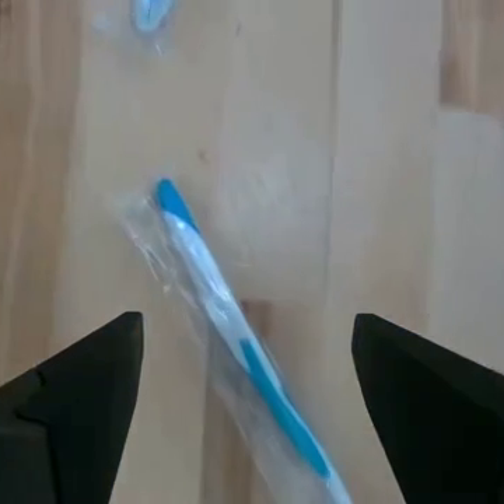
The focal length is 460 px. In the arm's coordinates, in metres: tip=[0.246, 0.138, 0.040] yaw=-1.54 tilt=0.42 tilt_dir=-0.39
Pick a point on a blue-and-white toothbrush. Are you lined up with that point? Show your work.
Blue-and-white toothbrush: pixel (227, 329)
Where the gripper would land: (210, 308)
Offset right in the image ≈ 0.006 m
Offset up in the image ≈ -0.007 m
Image right, in the arm's axes = (cos(yaw), sin(yaw)) = (cos(-1.54), sin(-1.54)) = (0.031, -1.000)
Image up, in the arm's axes = (-sin(yaw), cos(yaw)) = (1.000, 0.031)
Move = offset right · image right + offset up · image up = 0.006 · (0.031, -1.000) + (-0.007) · (1.000, 0.031) = (-0.007, -0.006) m
Goal = tip + move = (0.246, 0.138) + (-0.007, -0.006) = (0.239, 0.132) m
Length of the move = √((-0.007)² + (-0.006)²) = 0.009 m
Lined up (within 0.02 m)? 0.009 < 0.02, so yes
